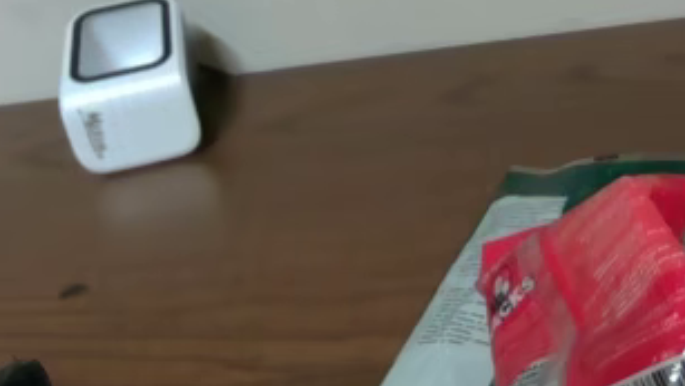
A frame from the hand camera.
Scanning the photo from top to bottom, which of the red packet at pixel (x=628, y=338) or the white scanner at pixel (x=128, y=88) would you reach last?
the red packet
Reading the photo as a north-up map, which of the white scanner at pixel (x=128, y=88) or the red packet at pixel (x=628, y=338) would you reach first when walking in from its southern edge?
the red packet
Facing the same way as the lens, would the red packet at pixel (x=628, y=338) be off to your right or left?
right
